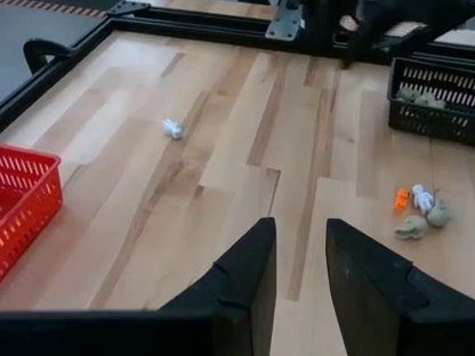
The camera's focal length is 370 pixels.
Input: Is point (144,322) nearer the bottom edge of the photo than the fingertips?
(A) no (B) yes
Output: B
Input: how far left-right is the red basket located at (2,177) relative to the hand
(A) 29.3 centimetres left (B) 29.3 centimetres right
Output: A
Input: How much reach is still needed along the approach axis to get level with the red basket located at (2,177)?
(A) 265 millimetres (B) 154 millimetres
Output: A
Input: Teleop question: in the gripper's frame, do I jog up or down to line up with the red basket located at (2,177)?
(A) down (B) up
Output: A
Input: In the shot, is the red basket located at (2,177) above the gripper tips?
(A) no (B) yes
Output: B
